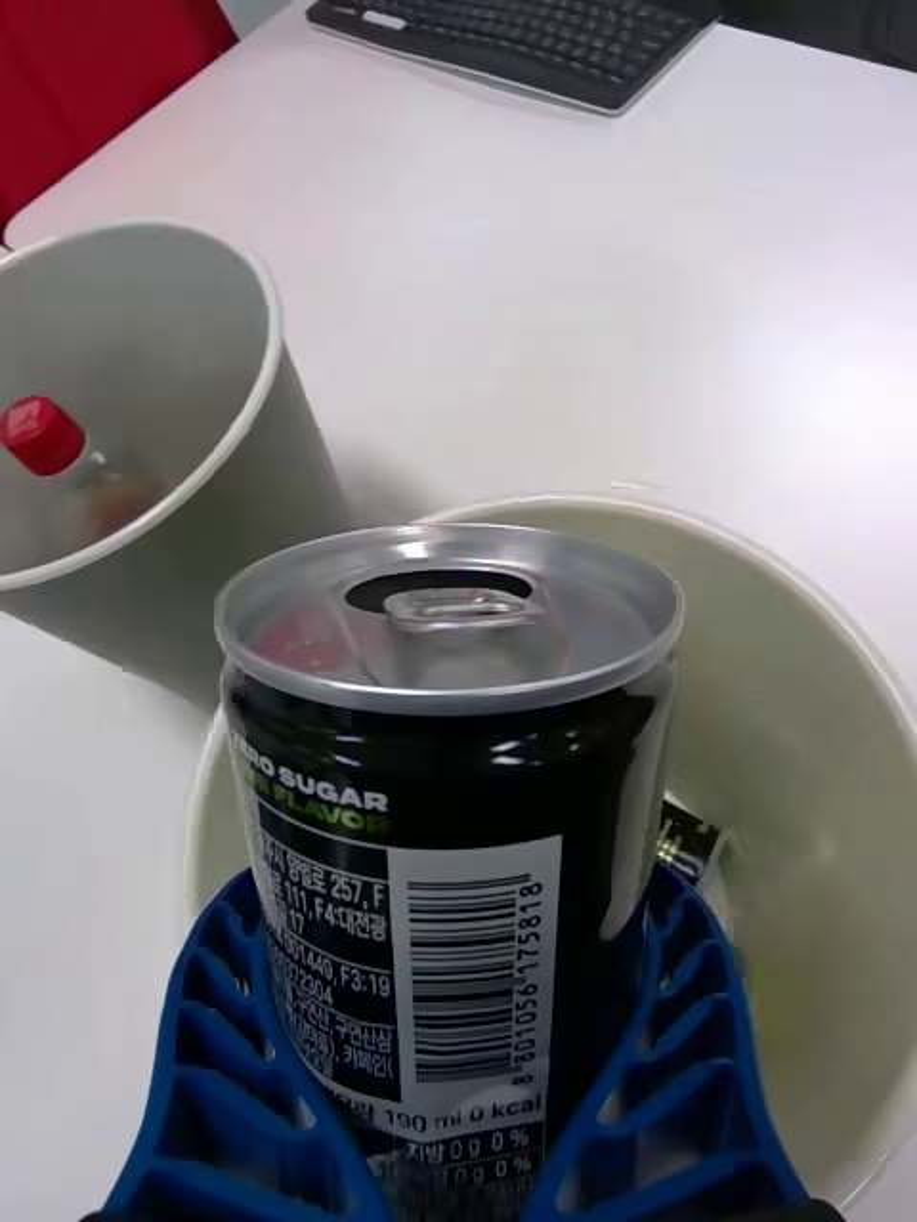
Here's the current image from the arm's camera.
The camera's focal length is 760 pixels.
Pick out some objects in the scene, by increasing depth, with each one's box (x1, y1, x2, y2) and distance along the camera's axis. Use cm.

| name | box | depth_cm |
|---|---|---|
| white trash bin | [185, 495, 917, 1205] | 26.1 |
| plastic bottle | [0, 395, 166, 554] | 37.4 |
| white trash bin | [0, 221, 350, 706] | 41.4 |
| black keyboard | [308, 0, 718, 113] | 71.0 |
| red chair | [0, 0, 237, 233] | 81.9 |

